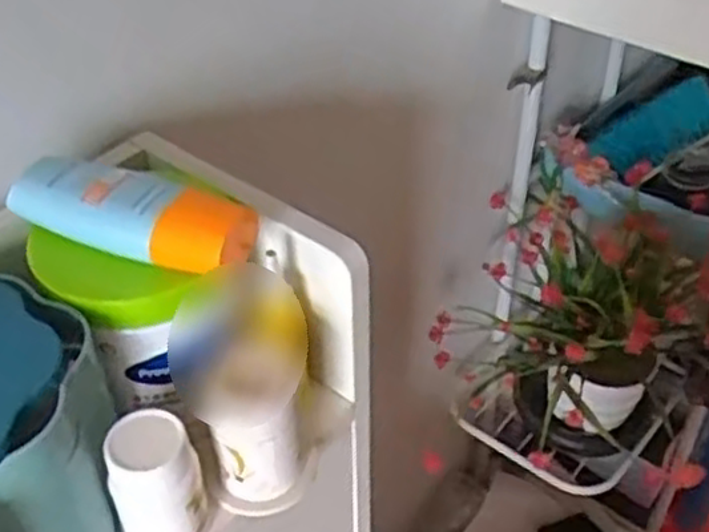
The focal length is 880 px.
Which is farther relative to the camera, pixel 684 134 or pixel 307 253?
pixel 684 134

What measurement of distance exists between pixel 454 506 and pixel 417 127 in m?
0.524

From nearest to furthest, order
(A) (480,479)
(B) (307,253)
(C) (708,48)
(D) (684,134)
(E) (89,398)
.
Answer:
1. (E) (89,398)
2. (B) (307,253)
3. (C) (708,48)
4. (D) (684,134)
5. (A) (480,479)

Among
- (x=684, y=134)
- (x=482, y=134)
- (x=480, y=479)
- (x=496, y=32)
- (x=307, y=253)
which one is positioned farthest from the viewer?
(x=480, y=479)

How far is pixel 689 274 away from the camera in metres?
0.839

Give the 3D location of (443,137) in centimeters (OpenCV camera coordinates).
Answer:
(8.7, -12.6, 85.4)

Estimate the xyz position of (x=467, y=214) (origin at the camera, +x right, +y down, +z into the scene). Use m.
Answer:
(0.117, -0.053, 0.900)

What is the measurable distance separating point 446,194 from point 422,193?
0.025 metres

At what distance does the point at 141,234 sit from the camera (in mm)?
365

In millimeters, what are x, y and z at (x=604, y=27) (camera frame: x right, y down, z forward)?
(189, -180, 655)

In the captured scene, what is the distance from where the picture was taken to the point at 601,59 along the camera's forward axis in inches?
36.21

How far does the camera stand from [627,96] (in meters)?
0.981

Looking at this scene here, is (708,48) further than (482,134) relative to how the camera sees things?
No

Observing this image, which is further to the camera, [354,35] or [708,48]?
[354,35]

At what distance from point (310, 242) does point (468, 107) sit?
469mm

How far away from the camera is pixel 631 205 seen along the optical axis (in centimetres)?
83.0

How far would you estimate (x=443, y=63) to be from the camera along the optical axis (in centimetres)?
79.6

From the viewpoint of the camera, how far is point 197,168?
43.8 centimetres

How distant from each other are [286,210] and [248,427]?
100mm

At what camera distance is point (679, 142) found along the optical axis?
975mm

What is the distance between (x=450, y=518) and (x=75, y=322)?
0.856m

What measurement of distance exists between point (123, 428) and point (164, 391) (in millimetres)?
47

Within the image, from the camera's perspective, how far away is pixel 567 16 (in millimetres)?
673
